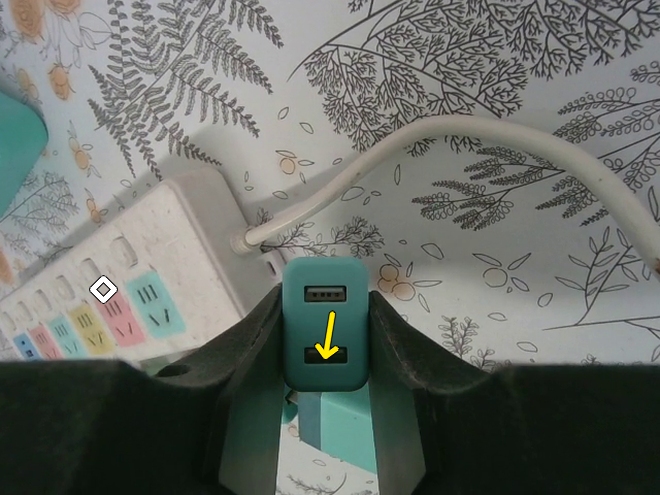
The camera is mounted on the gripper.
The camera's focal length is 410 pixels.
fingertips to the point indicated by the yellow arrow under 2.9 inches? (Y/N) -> Y
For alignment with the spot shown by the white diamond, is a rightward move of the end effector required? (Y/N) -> N
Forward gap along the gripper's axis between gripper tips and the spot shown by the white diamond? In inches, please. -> around 1.9 inches
